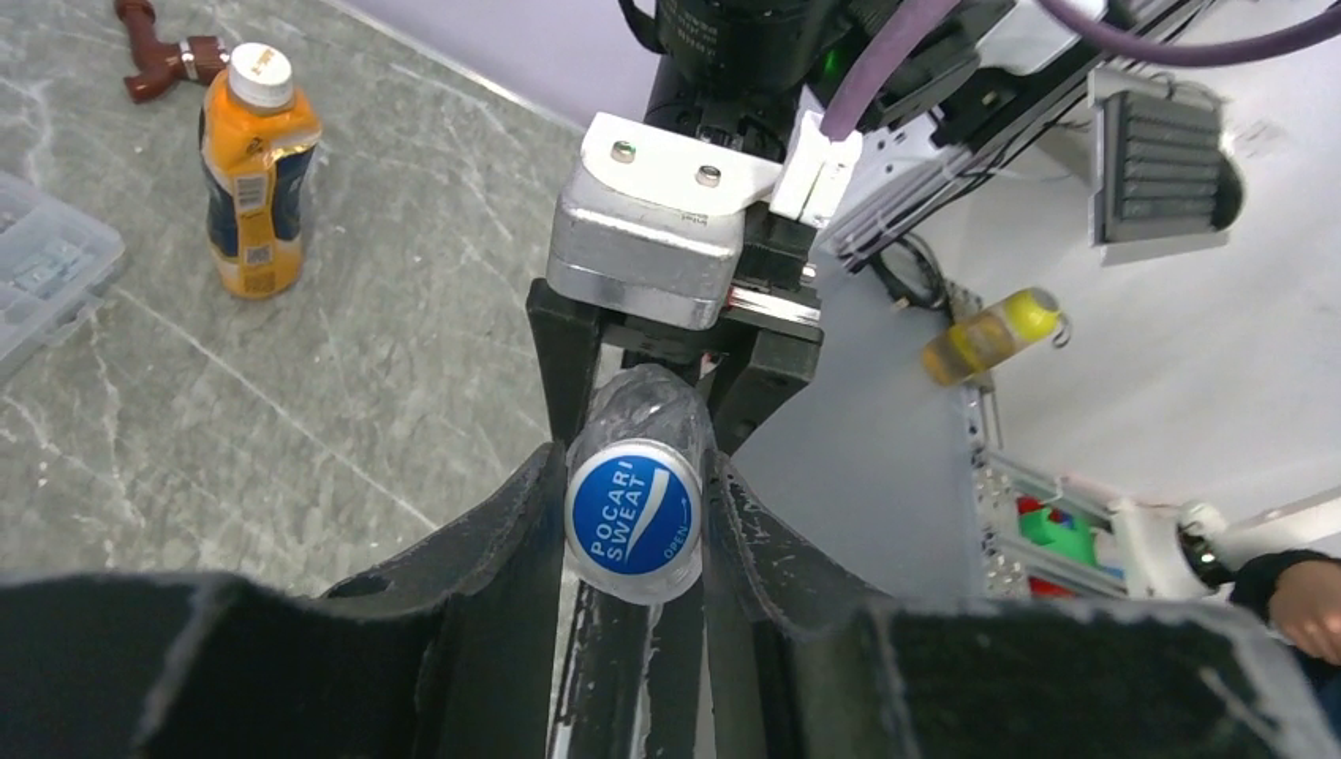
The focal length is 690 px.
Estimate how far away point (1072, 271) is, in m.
1.272
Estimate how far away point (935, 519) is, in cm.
82.5
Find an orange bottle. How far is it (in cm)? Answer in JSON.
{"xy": [258, 117], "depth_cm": 38.9}
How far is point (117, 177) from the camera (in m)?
0.520
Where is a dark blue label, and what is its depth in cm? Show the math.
Pixel: (630, 505)
Endpoints: (623, 457), (641, 573)
Apparent size = √((641 − 623)² + (573 − 457)²) = 117 px
Actual size ≈ 2.4 cm
Distance from the camera = focal length × actual size ÷ apparent size = 690 × 2.4 ÷ 117 = 14.2 cm
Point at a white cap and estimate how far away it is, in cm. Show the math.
Pixel: (258, 64)
Endpoints: (260, 45), (260, 106)
Apparent size = 106 − 45 = 61 px
Actual size ≈ 3.3 cm
Distance from the camera = focal length × actual size ÷ apparent size = 690 × 3.3 ÷ 61 = 37.3 cm
